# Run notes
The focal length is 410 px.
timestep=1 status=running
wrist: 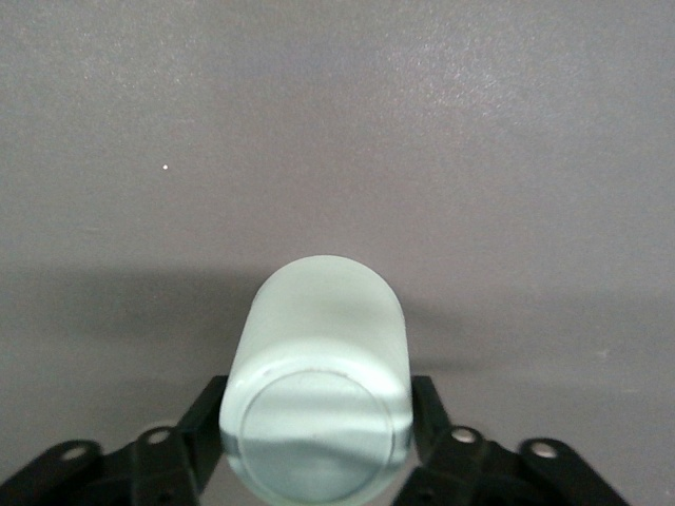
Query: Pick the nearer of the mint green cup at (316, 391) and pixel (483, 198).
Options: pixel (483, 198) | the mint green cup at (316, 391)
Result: the mint green cup at (316, 391)
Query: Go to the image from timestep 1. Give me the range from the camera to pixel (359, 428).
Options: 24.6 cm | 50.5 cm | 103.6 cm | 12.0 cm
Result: 12.0 cm
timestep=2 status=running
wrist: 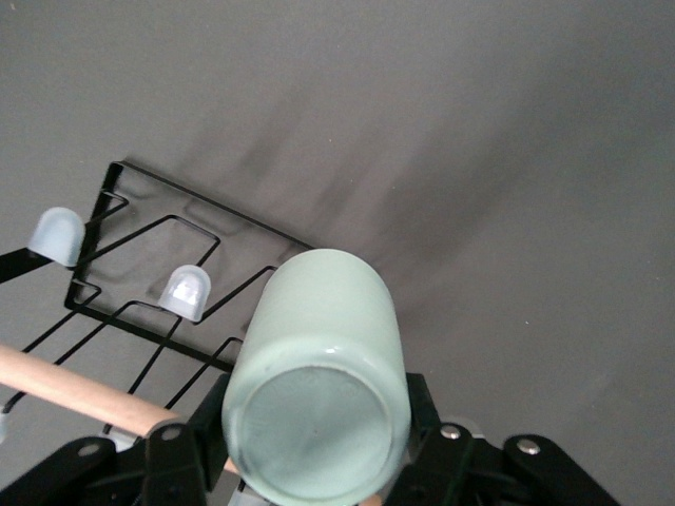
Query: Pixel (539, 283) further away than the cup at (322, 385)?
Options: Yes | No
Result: Yes
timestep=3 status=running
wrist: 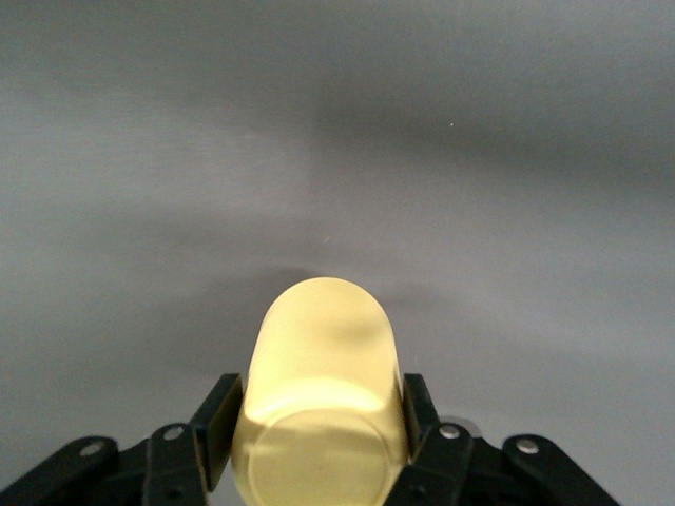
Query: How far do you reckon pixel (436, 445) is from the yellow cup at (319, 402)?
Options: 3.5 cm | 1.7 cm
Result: 3.5 cm
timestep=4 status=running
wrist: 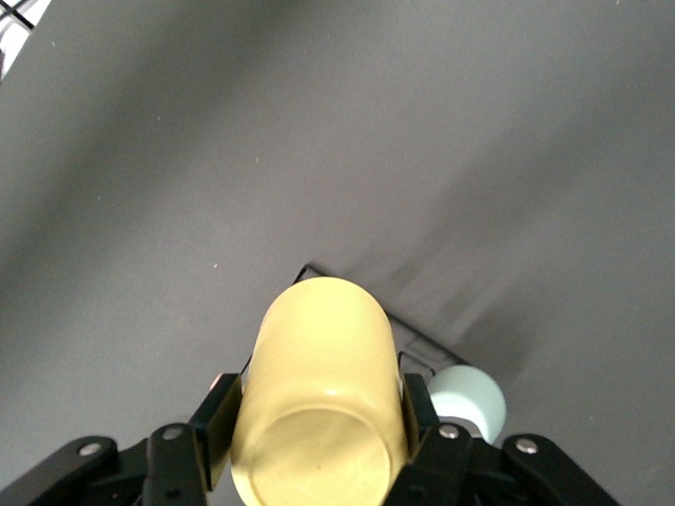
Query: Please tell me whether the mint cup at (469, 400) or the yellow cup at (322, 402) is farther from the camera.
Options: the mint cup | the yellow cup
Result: the mint cup
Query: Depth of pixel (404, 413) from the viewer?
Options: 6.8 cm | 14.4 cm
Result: 14.4 cm
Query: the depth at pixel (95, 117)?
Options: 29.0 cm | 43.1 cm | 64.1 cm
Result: 43.1 cm
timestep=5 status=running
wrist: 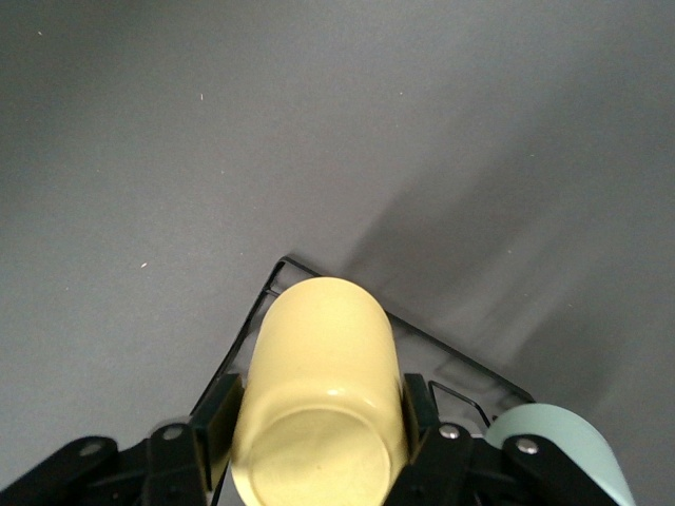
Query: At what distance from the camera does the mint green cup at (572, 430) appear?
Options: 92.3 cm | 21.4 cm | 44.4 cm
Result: 21.4 cm
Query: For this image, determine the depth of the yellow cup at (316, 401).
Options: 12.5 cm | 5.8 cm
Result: 12.5 cm
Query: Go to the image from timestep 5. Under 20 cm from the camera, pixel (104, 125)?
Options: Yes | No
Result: No
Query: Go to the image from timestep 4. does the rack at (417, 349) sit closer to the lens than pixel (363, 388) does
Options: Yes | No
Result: No
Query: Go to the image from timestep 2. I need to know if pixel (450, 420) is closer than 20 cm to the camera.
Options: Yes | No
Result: No
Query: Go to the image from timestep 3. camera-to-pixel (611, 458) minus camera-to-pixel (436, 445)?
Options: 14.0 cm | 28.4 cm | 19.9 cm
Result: 19.9 cm
